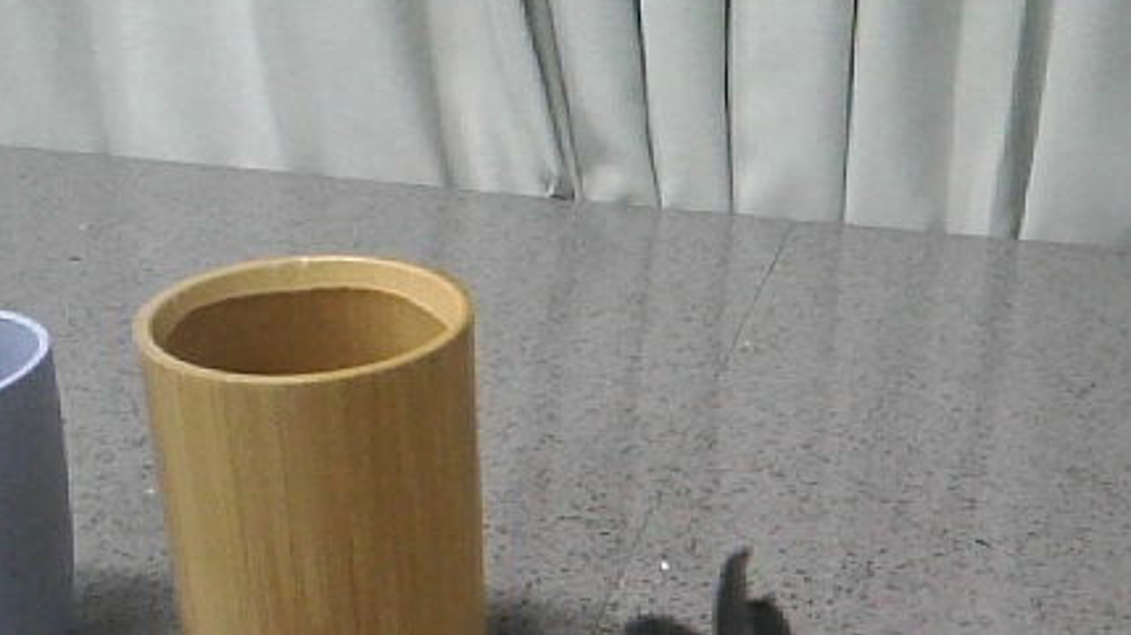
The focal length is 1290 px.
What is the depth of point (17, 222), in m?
0.781
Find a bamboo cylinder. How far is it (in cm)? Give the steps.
Location: (307, 623)
Edge pixels: (172, 547), (480, 527)
Size in the image = sqrt((480 - 172)**2 + (547 - 527)**2) = 309 px
True size ~ 7.6 cm
Distance = focal length * true size / size in the image = 1290 * 7.6 / 309 = 31.7 cm
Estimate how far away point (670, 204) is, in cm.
83.7
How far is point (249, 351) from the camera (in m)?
0.362
